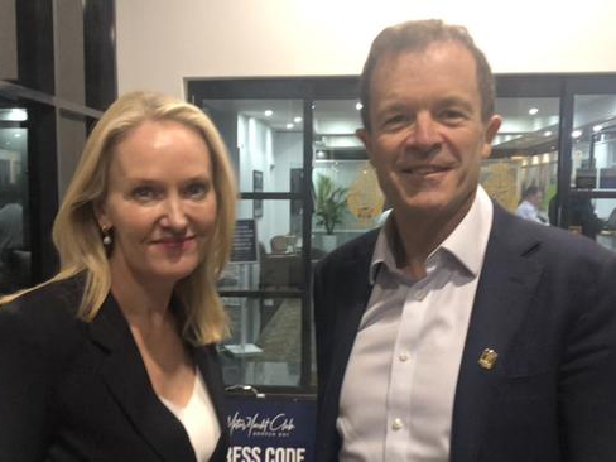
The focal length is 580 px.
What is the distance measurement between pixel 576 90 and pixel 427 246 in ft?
11.9

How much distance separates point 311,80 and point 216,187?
10.4ft

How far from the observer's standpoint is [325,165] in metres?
4.54

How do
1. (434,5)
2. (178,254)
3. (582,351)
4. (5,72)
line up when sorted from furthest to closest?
(434,5) → (5,72) → (178,254) → (582,351)

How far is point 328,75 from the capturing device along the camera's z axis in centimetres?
423

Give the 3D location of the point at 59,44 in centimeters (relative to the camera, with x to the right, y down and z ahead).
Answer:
(-179, -134, 414)

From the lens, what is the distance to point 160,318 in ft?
4.67

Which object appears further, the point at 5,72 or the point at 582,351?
the point at 5,72

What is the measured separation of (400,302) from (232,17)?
347 centimetres

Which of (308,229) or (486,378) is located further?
(308,229)

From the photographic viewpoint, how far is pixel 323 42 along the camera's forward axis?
4196 millimetres

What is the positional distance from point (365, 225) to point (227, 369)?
1.63m

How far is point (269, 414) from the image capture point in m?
2.45

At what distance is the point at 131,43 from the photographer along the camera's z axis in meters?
4.29

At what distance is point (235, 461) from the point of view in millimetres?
2494

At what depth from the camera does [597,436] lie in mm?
1026

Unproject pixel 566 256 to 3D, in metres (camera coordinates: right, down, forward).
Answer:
(0.48, 0.05, 1.10)

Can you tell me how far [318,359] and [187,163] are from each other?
615mm

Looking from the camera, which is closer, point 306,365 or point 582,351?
point 582,351

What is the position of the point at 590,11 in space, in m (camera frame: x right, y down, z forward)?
(1.94, -1.50, 4.05)

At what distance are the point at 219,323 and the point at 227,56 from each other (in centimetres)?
309

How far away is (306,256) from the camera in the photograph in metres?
4.58

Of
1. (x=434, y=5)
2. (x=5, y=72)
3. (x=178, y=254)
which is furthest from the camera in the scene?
(x=434, y=5)
